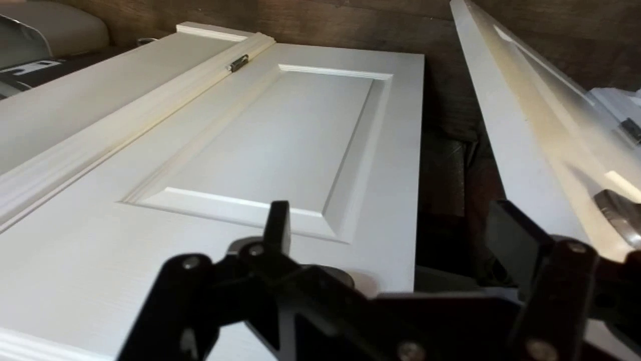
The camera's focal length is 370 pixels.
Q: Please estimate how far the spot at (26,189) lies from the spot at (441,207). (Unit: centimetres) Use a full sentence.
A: The spot at (26,189) and the spot at (441,207) sit about 83.3 cm from each other.
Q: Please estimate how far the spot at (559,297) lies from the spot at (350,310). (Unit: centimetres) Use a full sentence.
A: The spot at (559,297) and the spot at (350,310) sit about 5.1 cm from each other.
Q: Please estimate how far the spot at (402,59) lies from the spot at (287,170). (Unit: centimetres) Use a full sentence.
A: The spot at (402,59) and the spot at (287,170) sit about 66.9 cm from each other.
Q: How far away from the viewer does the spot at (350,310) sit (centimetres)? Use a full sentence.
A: The distance from the camera to the spot at (350,310) comes out to 8.3 cm.
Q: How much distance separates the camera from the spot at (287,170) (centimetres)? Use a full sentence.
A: The camera is separated from the spot at (287,170) by 53.6 cm.
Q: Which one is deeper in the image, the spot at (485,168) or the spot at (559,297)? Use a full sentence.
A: Out of the spot at (559,297) and the spot at (485,168), the one further from the camera is the spot at (485,168).
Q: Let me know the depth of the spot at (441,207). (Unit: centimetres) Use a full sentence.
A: In this image, the depth of the spot at (441,207) is roughly 94.3 cm.
